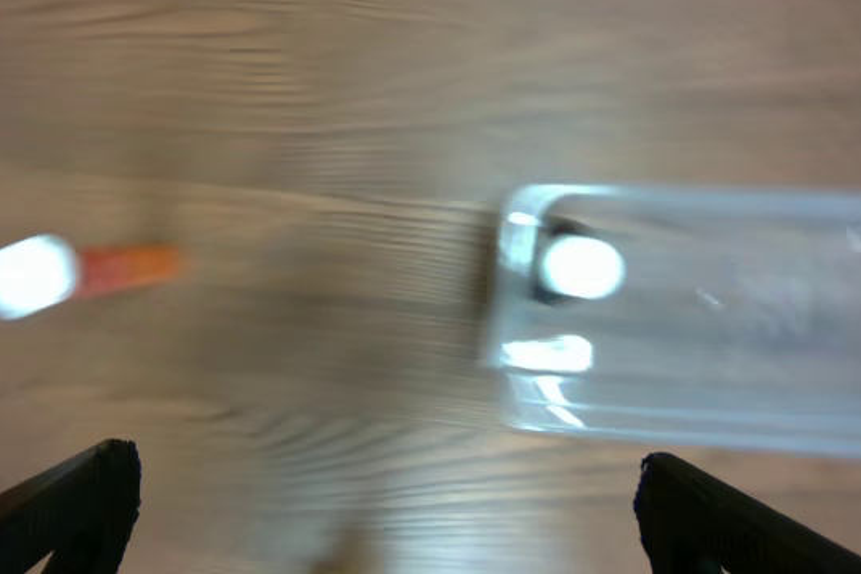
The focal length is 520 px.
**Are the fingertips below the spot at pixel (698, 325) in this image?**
Yes.

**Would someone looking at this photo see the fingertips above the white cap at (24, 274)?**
No.

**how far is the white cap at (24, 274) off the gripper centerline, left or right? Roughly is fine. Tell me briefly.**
Looks like 7 inches to the left.

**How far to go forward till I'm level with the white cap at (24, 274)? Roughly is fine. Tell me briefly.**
6 inches.

